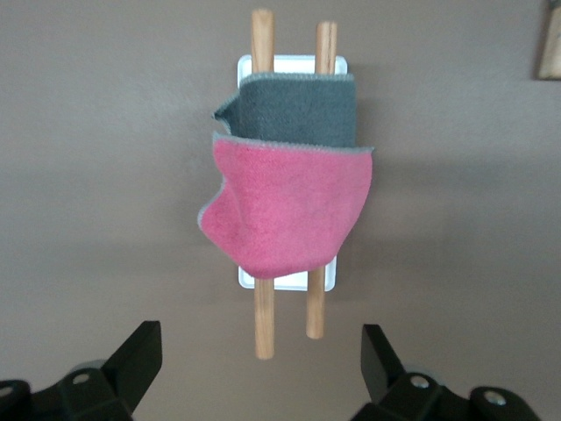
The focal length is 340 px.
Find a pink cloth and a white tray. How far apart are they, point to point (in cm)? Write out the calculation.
Pink cloth: pixel (283, 212), depth: about 23.2 cm
White tray: pixel (285, 63), depth: about 33.1 cm
Difference across the image: about 14.6 cm
Depth difference = 33.1 - 23.2 = 9.9 cm
Distance = sqrt(difference across the image^2 + depth difference^2) = sqrt(14.6^2 + 9.9^2) = 17.6 cm
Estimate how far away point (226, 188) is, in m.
0.258
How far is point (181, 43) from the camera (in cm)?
33.6
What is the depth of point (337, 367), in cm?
40.9
